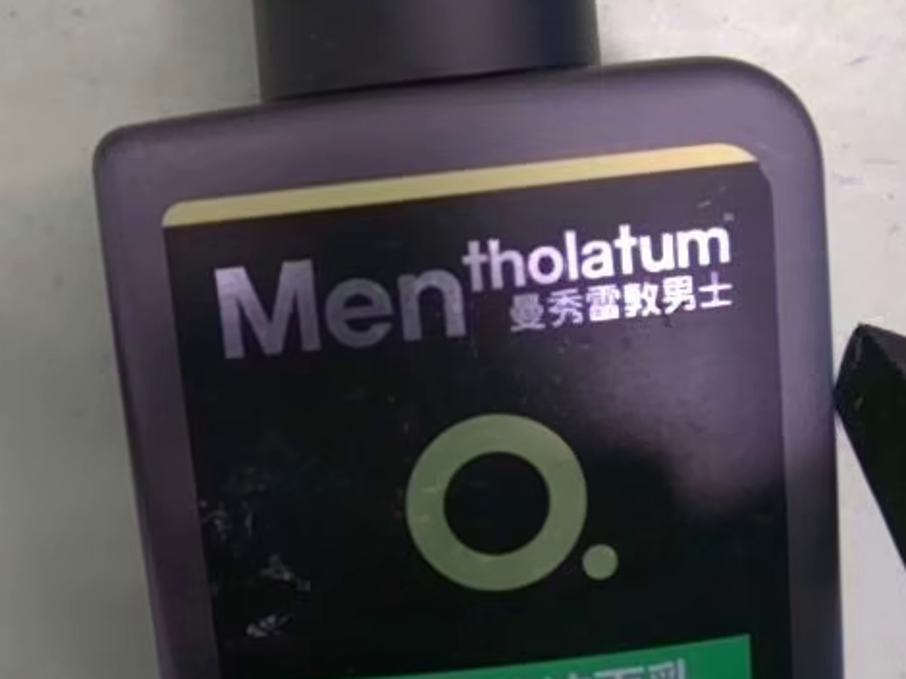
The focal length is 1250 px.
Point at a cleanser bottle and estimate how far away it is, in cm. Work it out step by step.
Pixel: (482, 566)
Edge pixels: (125, 405), (830, 343)
Apparent size = √((830 - 125)² + (405 - 343)²) = 708 px
Actual size ≈ 6.2 cm
Depth = focal length · actual size / apparent size = 1250 · 6.2 / 708 = 10.9 cm
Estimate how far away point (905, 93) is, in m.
0.138
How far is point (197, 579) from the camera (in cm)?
11.1
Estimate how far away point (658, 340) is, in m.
0.106
